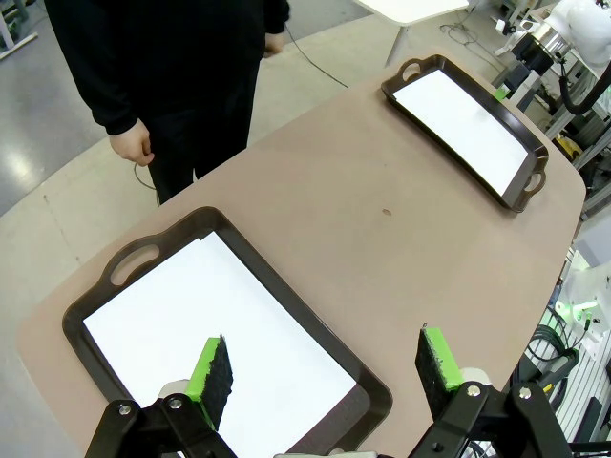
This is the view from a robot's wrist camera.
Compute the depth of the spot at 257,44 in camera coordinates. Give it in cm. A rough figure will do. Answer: The spot at 257,44 sits 58 centimeters from the camera.
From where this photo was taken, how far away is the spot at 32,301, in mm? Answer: From where the picture was taken, the spot at 32,301 is about 1172 millimeters away.
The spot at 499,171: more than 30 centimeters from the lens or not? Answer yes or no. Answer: yes
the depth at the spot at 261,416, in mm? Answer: From the viewpoint of this photo, the spot at 261,416 is 411 millimeters away.
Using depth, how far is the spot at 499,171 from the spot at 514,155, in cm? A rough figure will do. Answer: The spot at 499,171 and the spot at 514,155 are 9 centimeters apart.
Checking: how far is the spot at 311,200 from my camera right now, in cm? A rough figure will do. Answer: The range from the camera to the spot at 311,200 is 55 centimeters.
